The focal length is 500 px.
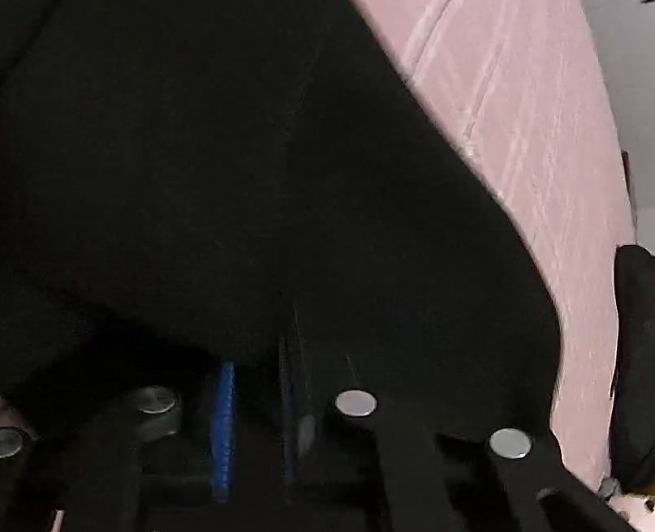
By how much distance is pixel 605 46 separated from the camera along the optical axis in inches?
75.79

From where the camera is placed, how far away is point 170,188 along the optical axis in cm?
12.7

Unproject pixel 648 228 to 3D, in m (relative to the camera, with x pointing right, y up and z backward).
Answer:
(1.863, 0.127, -2.438)

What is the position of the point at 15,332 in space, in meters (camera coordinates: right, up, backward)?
(-0.078, -0.020, -0.108)

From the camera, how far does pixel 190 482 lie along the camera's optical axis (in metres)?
0.073

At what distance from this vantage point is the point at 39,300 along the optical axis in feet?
0.363

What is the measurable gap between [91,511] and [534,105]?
0.554 metres

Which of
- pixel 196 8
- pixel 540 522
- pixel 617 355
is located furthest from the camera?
pixel 617 355

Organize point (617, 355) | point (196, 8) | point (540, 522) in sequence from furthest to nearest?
1. point (617, 355)
2. point (196, 8)
3. point (540, 522)

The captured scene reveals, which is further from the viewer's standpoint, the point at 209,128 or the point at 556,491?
the point at 209,128

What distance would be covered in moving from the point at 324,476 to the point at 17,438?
0.051 m

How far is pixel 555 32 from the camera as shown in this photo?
2.217ft

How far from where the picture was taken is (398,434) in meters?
0.081

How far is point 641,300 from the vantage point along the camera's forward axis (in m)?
1.038

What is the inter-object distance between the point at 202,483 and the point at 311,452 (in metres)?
0.018

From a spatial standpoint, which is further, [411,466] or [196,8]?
[196,8]

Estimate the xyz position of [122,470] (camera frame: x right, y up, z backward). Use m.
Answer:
(-0.029, -0.032, -0.066)

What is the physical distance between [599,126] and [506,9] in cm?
61.4

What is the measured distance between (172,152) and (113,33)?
38 millimetres

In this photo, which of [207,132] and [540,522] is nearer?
[540,522]

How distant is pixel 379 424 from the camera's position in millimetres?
83

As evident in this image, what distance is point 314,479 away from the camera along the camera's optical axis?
0.244 ft
